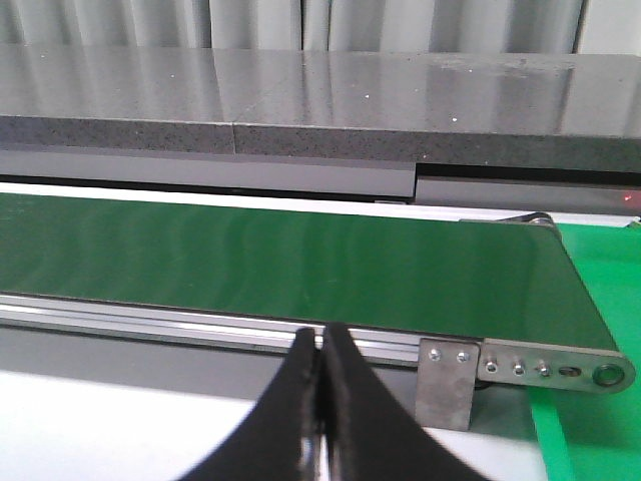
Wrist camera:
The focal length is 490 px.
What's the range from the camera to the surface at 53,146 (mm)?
652 mm
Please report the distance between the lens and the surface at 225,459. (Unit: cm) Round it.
7 cm
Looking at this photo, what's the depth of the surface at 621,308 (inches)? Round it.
17 in
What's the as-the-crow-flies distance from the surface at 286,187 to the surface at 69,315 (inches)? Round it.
14 in
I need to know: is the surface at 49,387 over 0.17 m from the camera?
yes
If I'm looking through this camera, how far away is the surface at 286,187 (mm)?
634 mm
